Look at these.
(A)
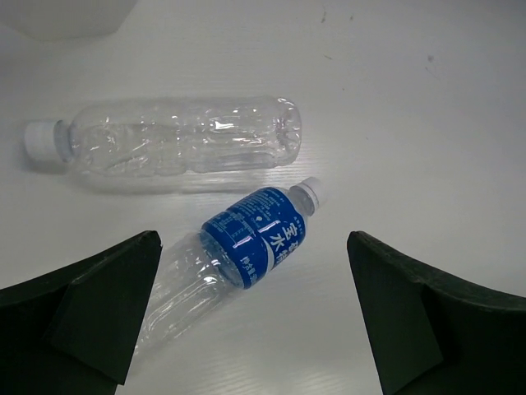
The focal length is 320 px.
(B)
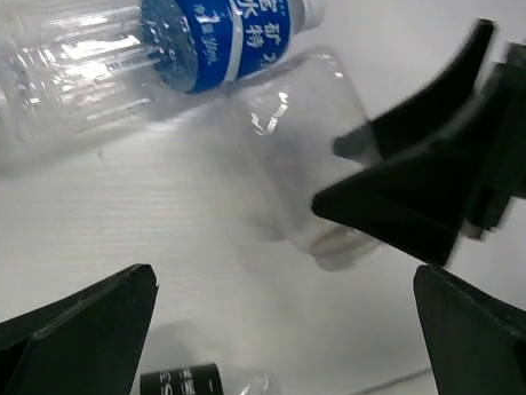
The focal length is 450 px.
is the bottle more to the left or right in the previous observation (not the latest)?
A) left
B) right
A
